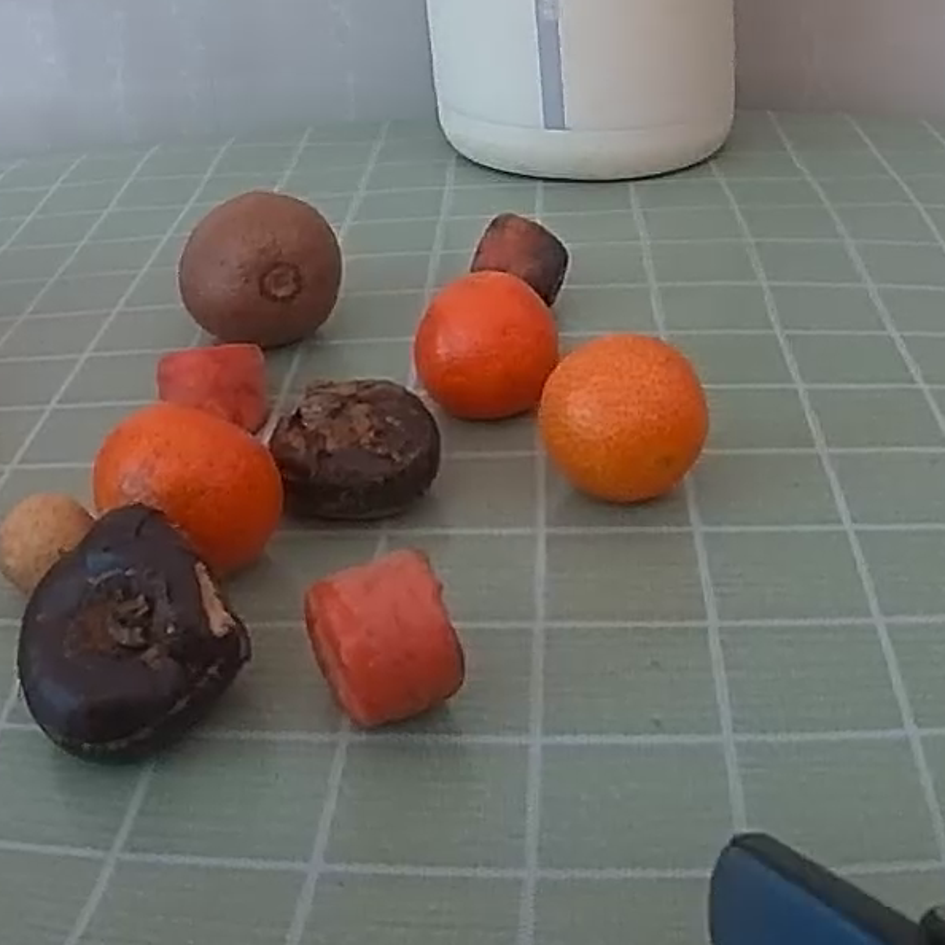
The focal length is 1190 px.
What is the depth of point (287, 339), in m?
0.35
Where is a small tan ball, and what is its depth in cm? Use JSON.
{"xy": [43, 538], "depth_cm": 25.4}
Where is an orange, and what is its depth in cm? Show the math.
Pixel: (190, 482)
Edges: (107, 436), (278, 525)
Apparent size = √((278 − 107)² + (525 − 436)²) = 193 px
Physical size ≈ 4.1 cm
Depth = focal length × physical size / apparent size = 1190 × 4.1 / 193 = 25.3 cm
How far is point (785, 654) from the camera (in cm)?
22.4
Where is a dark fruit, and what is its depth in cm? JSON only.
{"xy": [129, 659], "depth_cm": 21.8}
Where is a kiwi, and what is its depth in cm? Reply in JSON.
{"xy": [258, 268], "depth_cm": 32.9}
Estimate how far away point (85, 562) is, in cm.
22.9
